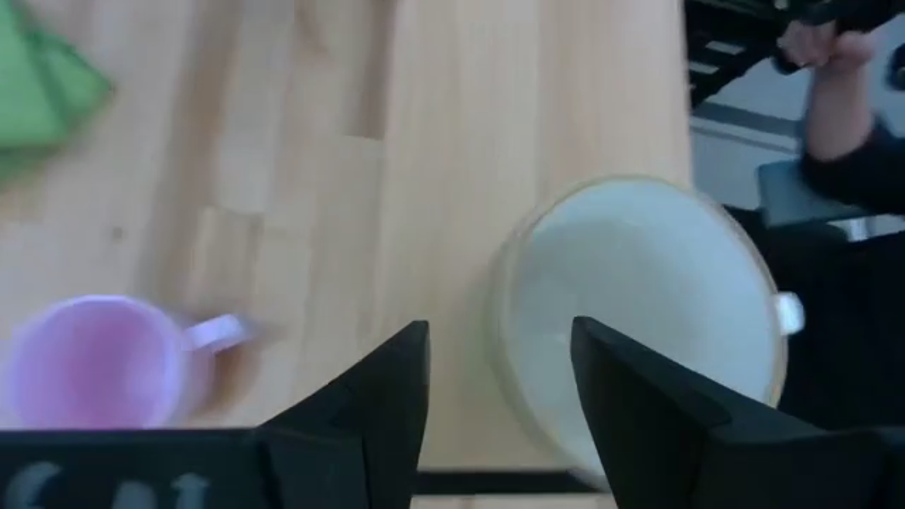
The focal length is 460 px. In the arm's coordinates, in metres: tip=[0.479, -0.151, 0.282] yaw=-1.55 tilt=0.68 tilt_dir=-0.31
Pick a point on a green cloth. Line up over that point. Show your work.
Green cloth: at (54, 91)
Where the gripper would land: (384, 377)
Error right in the image ≈ -0.250 m
Error up in the image ≈ 0.195 m
Image right, in the arm's axes = (cos(yaw), sin(yaw)) = (cos(-1.55), sin(-1.55)) = (0.021, -1.000)
Image up, in the arm's axes = (-sin(yaw), cos(yaw)) = (1.000, 0.021)
Move = error right × image right + error up × image up = -0.250 × (0.021, -1.000) + 0.195 × (1.000, 0.021) = (0.190, 0.254) m
Target = tip + move = (0.479, -0.151) + (0.190, 0.254) = (0.669, 0.103) m
Length of the move = √(0.190² + 0.254²) = 0.317 m
Already lined up (within 0.02 m)? 0.317 ≥ 0.02, so no
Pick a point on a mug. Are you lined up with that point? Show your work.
Mug: at (111, 369)
Where the gripper would land: (384, 377)
Error right in the image ≈ -0.192 m
Error up in the image ≈ 0.002 m
Image right, in the arm's axes = (cos(yaw), sin(yaw)) = (cos(-1.55), sin(-1.55)) = (0.021, -1.000)
Image up, in the arm's axes = (-sin(yaw), cos(yaw)) = (1.000, 0.021)
Move = error right × image right + error up × image up = -0.192 × (0.021, -1.000) + 0.002 × (1.000, 0.021) = (-0.002, 0.192) m
Target = tip + move = (0.479, -0.151) + (-0.002, 0.192) = (0.477, 0.041) m
Length of the move = √((-0.002)² + 0.192²) = 0.192 m
Lined up (within 0.02 m)? 0.192 ≥ 0.02, so no
